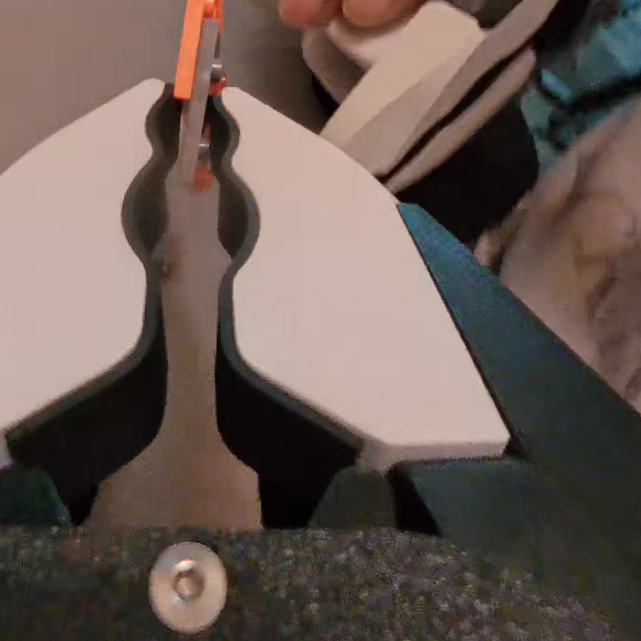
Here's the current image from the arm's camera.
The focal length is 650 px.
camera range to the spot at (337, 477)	68 mm
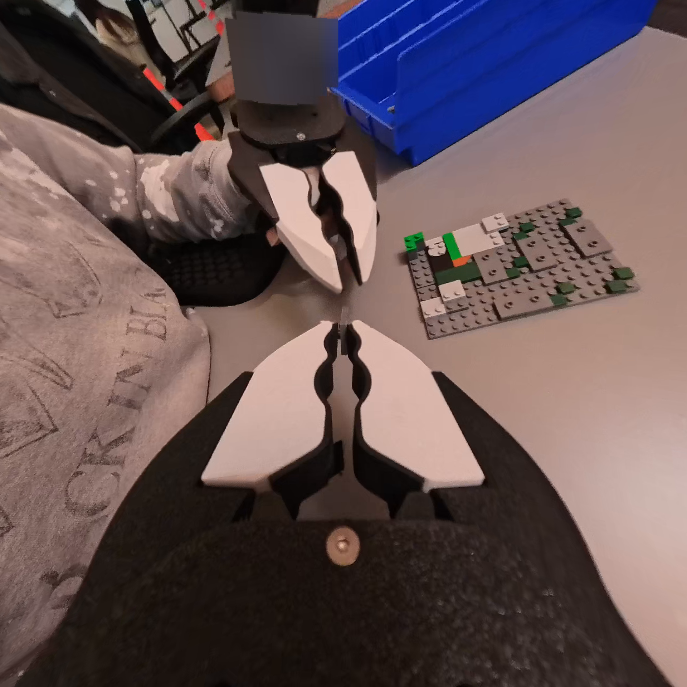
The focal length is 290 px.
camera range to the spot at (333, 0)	579 mm
